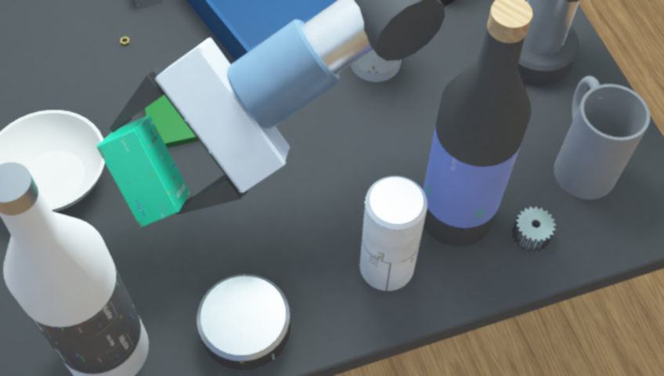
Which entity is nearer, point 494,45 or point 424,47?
point 494,45

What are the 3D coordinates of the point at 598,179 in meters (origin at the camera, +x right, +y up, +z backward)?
(0.266, 0.008, -0.863)

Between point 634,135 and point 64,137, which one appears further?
point 64,137

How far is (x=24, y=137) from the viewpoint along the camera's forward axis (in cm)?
90.5

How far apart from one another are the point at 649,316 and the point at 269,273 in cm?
110.7

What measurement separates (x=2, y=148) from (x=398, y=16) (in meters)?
0.453

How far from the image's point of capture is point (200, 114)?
0.733m

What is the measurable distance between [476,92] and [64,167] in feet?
1.491

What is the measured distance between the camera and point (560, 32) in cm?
92.0

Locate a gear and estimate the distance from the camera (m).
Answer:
[533, 229], 0.851 m

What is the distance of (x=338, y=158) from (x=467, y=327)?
223mm

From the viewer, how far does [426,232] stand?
34.46 inches

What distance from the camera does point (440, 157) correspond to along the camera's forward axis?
0.762 metres

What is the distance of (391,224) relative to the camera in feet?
2.390

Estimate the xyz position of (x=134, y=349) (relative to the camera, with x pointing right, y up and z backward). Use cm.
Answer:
(-17.5, -14.3, -76.5)

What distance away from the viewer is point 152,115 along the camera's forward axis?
3.066 ft

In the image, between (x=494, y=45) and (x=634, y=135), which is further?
(x=634, y=135)

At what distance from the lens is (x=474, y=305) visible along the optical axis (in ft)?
2.739
